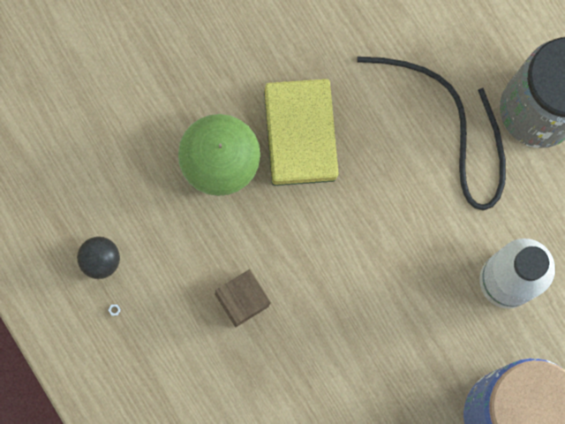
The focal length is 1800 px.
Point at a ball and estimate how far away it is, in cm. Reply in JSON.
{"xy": [98, 257], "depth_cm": 164.9}
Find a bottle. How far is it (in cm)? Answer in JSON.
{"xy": [516, 273], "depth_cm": 160.1}
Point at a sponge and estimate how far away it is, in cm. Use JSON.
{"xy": [300, 132], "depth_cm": 169.4}
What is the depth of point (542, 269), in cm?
159.2
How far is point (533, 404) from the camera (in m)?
1.55
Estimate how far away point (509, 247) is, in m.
1.62
